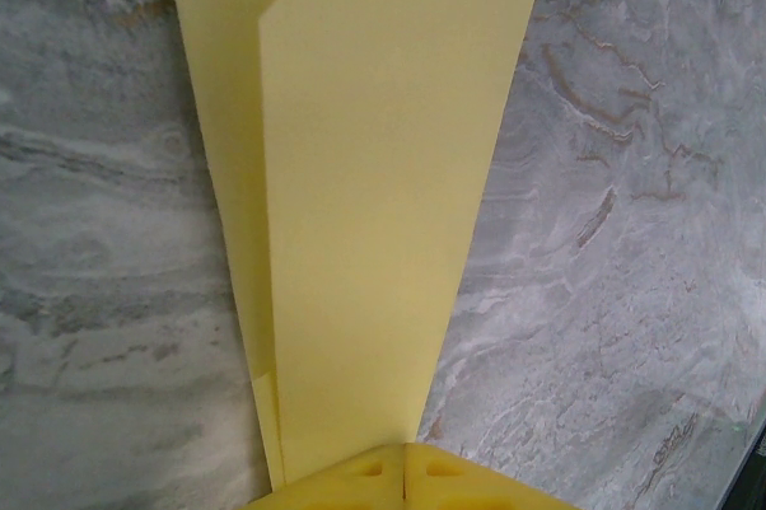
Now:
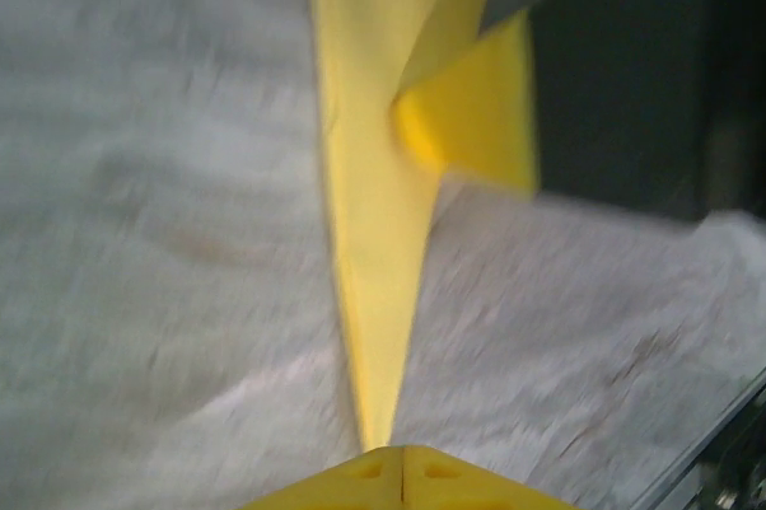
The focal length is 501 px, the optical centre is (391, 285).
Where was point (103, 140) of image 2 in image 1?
out of view
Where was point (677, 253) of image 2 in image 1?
[691, 337]
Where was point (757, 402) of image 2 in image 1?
[759, 454]
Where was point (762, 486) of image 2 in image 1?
out of view
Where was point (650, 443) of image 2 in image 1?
out of view
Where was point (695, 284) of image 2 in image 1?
[706, 361]
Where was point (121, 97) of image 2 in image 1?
out of view
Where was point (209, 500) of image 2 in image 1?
out of view
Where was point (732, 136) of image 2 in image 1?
out of view
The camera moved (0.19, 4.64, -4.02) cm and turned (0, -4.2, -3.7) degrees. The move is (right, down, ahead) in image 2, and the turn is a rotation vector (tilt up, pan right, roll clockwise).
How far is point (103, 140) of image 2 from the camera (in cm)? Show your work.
Same point in image 1: out of view, so can't triangulate
Depth ≈ 8.9 cm
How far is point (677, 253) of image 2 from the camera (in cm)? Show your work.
Same point in image 1: (691, 337)
Lens distortion: small
Without the rotation = (691, 337) rotated by (0, 4.2, 3.7) degrees = (739, 361)
Shift in y = 361 - 253 = 108 px
Pixels from centre = 361 - 285 = 76 px
Depth = (focal length * move down - pixels from centre * move ahead) / shift = (501 * 4.64 - 76 * (-4.02)) / 108 = (2324.64 - (-305.52)) / 108 = 2630.16 / 108 = 24.4 cm
